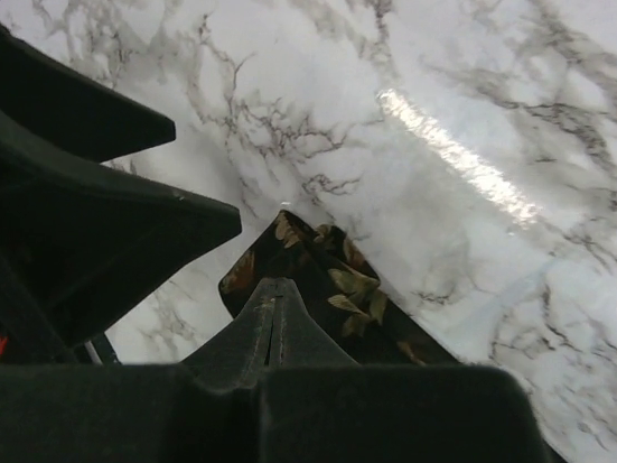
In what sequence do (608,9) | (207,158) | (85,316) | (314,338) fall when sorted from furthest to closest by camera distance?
1. (207,158)
2. (608,9)
3. (85,316)
4. (314,338)

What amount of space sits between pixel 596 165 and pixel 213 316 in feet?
0.744

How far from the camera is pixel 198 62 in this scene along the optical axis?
0.307 metres

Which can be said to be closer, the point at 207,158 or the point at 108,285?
the point at 108,285

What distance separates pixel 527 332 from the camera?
8.10 inches

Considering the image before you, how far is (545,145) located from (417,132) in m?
0.061

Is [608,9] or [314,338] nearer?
[314,338]

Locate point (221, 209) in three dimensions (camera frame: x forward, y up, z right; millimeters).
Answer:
(169, 9, -34)

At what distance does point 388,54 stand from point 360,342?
0.157 m

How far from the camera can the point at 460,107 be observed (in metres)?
0.226

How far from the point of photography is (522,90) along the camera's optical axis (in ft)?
0.703

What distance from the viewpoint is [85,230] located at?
5.33 inches

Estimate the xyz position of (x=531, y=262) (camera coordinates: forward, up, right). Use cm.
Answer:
(20.7, -1.5, 10.4)

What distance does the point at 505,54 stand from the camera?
219 millimetres

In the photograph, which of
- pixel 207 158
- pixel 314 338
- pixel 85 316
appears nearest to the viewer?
pixel 314 338

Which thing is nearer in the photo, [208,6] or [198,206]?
[198,206]

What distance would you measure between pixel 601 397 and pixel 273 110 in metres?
0.226

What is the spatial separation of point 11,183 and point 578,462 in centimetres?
24.0

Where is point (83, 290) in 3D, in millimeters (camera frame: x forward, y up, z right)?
(151, -21, -79)

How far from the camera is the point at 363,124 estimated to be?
0.817 ft

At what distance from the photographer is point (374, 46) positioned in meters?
0.249

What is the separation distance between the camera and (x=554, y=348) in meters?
0.200

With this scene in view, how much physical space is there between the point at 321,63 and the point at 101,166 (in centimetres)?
16.9
